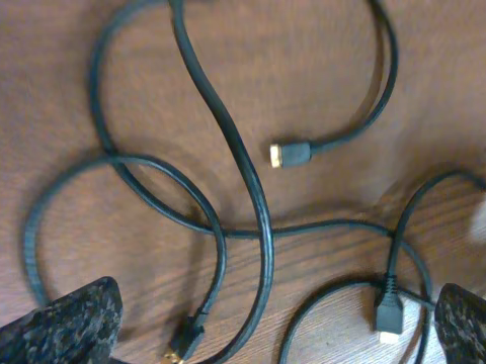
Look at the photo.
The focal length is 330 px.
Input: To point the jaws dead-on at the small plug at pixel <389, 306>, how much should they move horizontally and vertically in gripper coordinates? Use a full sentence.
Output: The in-plane displacement from the gripper axis to the small plug at pixel <389, 306> amounts to 7.5 centimetres to the right and 11.2 centimetres down.
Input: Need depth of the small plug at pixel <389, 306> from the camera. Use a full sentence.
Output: The camera is separated from the small plug at pixel <389, 306> by 23.5 centimetres.
